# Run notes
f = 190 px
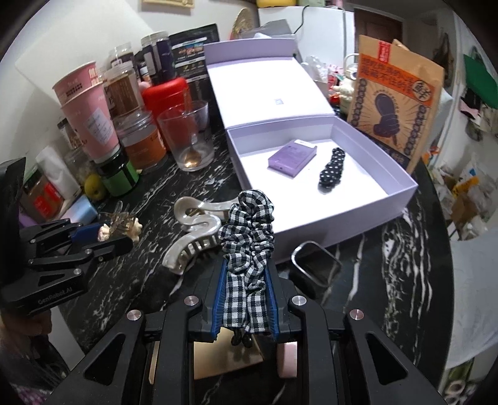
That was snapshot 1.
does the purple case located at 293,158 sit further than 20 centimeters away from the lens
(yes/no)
yes
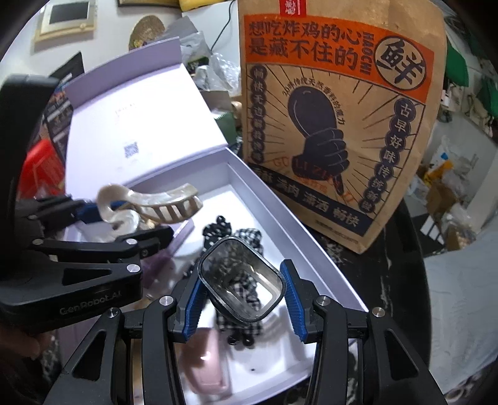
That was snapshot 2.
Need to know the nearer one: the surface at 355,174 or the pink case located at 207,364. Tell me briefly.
The pink case located at 207,364, it seems.
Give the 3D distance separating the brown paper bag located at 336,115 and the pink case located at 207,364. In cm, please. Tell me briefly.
About 17.6 centimeters, straight-line.
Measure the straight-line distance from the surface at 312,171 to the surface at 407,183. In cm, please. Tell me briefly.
It comes to 8.2 centimeters.
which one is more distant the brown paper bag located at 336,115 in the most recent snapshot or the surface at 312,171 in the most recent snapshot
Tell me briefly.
The surface at 312,171 in the most recent snapshot.
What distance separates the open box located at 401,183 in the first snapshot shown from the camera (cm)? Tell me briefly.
Close to 21.0 centimeters.
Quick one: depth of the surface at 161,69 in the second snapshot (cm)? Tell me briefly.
Somewhere near 24.6 centimeters.
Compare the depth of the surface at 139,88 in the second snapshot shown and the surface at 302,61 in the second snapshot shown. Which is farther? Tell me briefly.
Farther: the surface at 139,88 in the second snapshot shown
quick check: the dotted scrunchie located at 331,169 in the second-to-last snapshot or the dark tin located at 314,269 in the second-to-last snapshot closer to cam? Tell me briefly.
The dark tin is the nearer one.
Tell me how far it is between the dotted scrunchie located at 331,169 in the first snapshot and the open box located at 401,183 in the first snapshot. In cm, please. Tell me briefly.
Straight line: 11.4 centimeters.
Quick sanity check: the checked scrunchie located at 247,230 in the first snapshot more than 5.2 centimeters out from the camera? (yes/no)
yes
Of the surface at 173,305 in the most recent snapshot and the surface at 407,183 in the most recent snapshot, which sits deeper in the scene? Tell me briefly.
The surface at 407,183 in the most recent snapshot.
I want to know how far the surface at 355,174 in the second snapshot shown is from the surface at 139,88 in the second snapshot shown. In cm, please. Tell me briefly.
It's about 32.0 centimeters.
